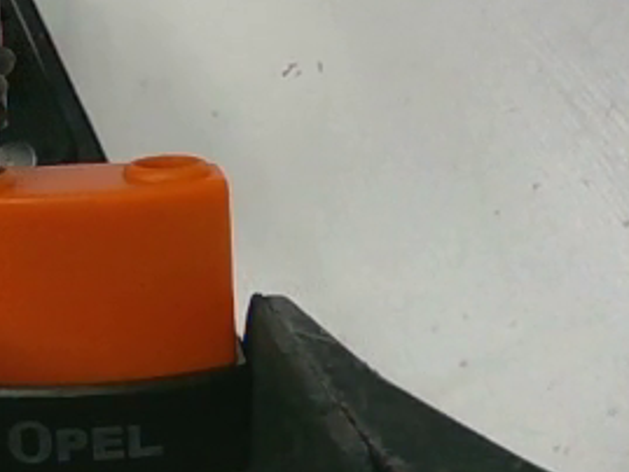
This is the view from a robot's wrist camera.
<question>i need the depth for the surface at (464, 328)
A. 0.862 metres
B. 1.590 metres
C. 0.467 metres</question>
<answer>C.</answer>
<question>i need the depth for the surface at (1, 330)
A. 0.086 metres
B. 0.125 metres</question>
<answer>B.</answer>
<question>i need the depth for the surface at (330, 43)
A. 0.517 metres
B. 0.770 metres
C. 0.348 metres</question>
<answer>A.</answer>
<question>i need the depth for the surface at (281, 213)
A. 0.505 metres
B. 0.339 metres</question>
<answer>A.</answer>
